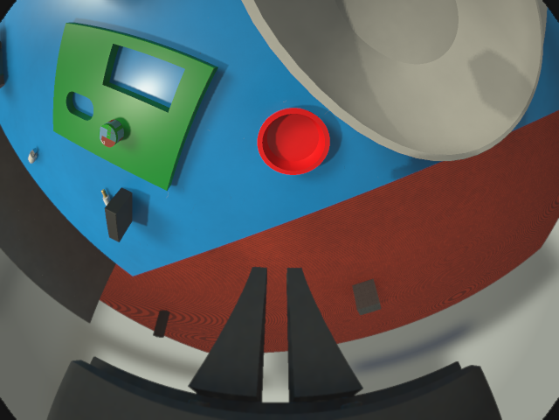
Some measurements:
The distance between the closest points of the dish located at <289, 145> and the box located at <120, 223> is 164 mm.
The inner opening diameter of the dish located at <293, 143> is 50 mm.
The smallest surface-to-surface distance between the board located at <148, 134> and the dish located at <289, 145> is 53 mm.
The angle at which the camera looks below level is 49°.
